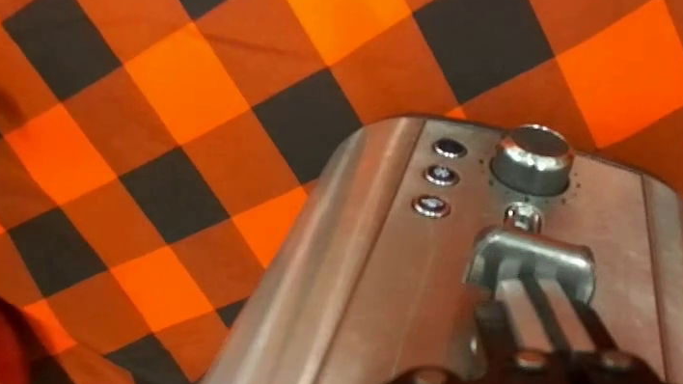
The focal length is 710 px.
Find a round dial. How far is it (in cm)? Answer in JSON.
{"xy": [532, 161], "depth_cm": 22.8}
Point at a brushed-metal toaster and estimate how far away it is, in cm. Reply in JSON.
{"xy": [368, 289], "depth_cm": 19.1}
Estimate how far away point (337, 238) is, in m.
0.212
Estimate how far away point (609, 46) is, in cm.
25.9
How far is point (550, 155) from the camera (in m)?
0.229
